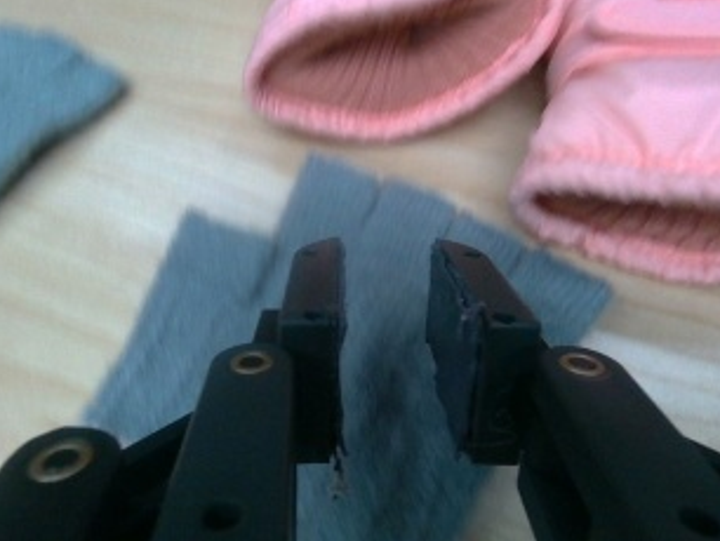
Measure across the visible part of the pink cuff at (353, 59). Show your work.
True size ~ 8.6 cm
Endpoints: (250, 59), (537, 59)
Size in pixels = 537 - 250 = 287 px
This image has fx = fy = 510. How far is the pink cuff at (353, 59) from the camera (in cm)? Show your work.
Depth = focal length * true size / size in pixels = 510 * 8.6 / 287 = 15.3 cm
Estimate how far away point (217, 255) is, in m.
0.155
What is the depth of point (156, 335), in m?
0.143
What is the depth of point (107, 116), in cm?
19.1
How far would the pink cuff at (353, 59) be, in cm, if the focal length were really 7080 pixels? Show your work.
Depth = focal length * true size / size in pixels = 7080 * 8.6 / 287 = 212.2 cm
